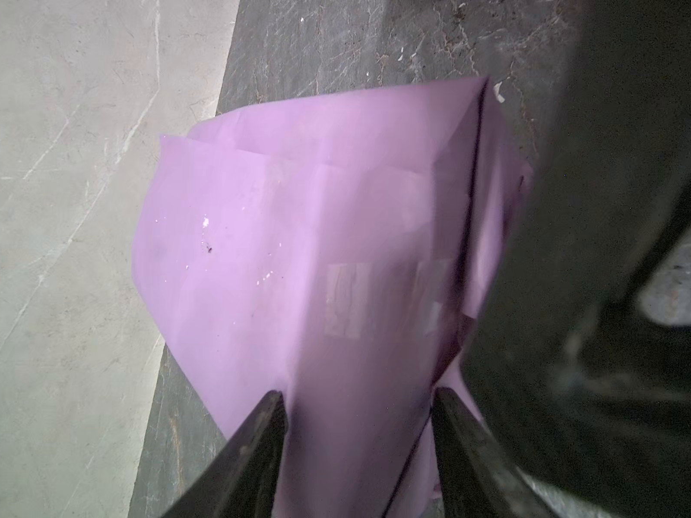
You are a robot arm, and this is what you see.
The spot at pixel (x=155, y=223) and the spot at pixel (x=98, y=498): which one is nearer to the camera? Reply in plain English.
Between the spot at pixel (x=98, y=498) and the spot at pixel (x=155, y=223), the nearer to the camera turns out to be the spot at pixel (x=155, y=223).
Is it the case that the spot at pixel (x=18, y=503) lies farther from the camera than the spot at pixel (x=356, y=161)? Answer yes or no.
yes
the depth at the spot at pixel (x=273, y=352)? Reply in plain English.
The distance between the lens and the spot at pixel (x=273, y=352) is 10.2 centimeters.
